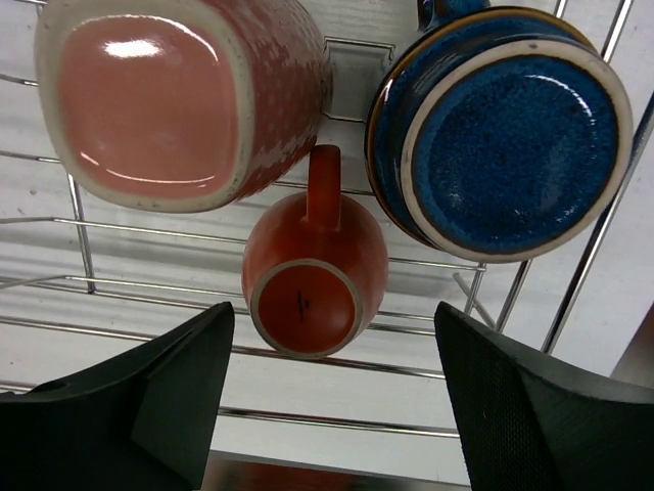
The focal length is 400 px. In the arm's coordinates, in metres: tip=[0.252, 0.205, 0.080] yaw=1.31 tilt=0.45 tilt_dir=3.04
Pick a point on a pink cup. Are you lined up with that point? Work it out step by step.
Pink cup: pixel (173, 92)
Where the gripper would land: (331, 300)
Offset right in the image ≈ -0.027 m
Offset up in the image ≈ 0.075 m
Image right, in the arm's axes = (cos(yaw), sin(yaw)) = (cos(1.31), sin(1.31)) = (0.258, 0.966)
Image up, in the arm's axes = (-sin(yaw), cos(yaw)) = (-0.966, 0.258)
Move = offset right × image right + offset up × image up = -0.027 × (0.258, 0.966) + 0.075 × (-0.966, 0.258) = (-0.079, -0.007) m
New position = tip + move = (0.252, 0.205) + (-0.079, -0.007) = (0.173, 0.198) m
Distance to move = √((-0.079)² + (-0.007)²) = 0.079 m
Lined up (within 0.02 m)? 0.079 ≥ 0.02, so no
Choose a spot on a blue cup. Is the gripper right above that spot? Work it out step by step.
Blue cup: pixel (506, 127)
Where the gripper would land: (331, 300)
Offset right in the image ≈ 0.041 m
Offset up in the image ≈ 0.067 m
Image right, in the arm's axes = (cos(yaw), sin(yaw)) = (cos(1.31), sin(1.31)) = (0.258, 0.966)
Image up, in the arm's axes = (-sin(yaw), cos(yaw)) = (-0.966, 0.258)
Move = offset right × image right + offset up × image up = 0.041 × (0.258, 0.966) + 0.067 × (-0.966, 0.258) = (-0.054, 0.057) m
New position = tip + move = (0.252, 0.205) + (-0.054, 0.057) = (0.198, 0.262) m
Distance to move = √((-0.054)² + 0.057²) = 0.079 m
Lined up (within 0.02 m)? 0.079 ≥ 0.02, so no
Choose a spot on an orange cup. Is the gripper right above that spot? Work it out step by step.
Orange cup: pixel (313, 281)
Where the gripper would land: (331, 300)
Offset right in the image ≈ -0.006 m
Offset up in the image ≈ 0.013 m
Image right, in the arm's axes = (cos(yaw), sin(yaw)) = (cos(1.31), sin(1.31)) = (0.258, 0.966)
Image up, in the arm's axes = (-sin(yaw), cos(yaw)) = (-0.966, 0.258)
Move = offset right × image right + offset up × image up = -0.006 × (0.258, 0.966) + 0.013 × (-0.966, 0.258) = (-0.014, -0.002) m
New position = tip + move = (0.252, 0.205) + (-0.014, -0.002) = (0.238, 0.203) m
Distance to move = √((-0.014)² + (-0.002)²) = 0.014 m
Lined up (within 0.02 m)? 0.014 < 0.02, so yes
